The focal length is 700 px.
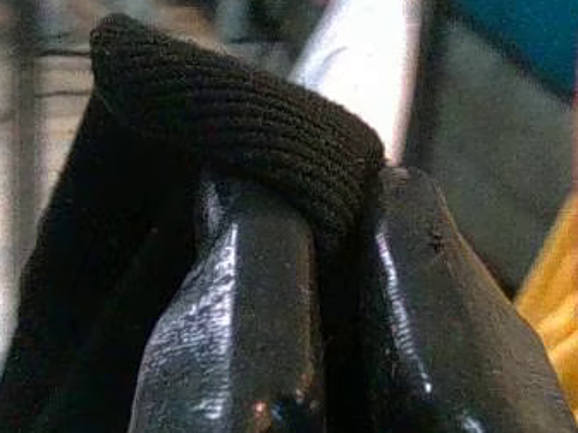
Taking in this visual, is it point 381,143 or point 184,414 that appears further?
point 381,143

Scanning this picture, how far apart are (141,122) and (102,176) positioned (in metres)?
0.02

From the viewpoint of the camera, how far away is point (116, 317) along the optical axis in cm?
9.5

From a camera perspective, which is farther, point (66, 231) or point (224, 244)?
point (66, 231)

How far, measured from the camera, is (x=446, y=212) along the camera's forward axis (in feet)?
0.25

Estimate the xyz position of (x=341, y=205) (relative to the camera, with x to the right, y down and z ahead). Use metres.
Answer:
(0.006, -0.001, 0.075)

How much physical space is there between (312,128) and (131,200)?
3.3 centimetres

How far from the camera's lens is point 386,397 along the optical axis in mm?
60

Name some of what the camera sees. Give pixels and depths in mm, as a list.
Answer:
- ribbed black cloth [236,128]: 75 mm

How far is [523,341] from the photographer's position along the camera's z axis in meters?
0.06

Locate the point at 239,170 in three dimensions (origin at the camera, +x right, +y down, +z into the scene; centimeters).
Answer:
(-0.5, -0.5, 7.6)

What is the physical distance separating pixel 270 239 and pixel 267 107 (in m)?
0.02

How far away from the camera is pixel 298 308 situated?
0.204ft

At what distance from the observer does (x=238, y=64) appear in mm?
79

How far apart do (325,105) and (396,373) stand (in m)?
0.03

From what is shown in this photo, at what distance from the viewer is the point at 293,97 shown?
7.7 centimetres

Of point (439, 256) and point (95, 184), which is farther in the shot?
point (95, 184)

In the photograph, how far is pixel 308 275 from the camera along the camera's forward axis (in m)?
0.07
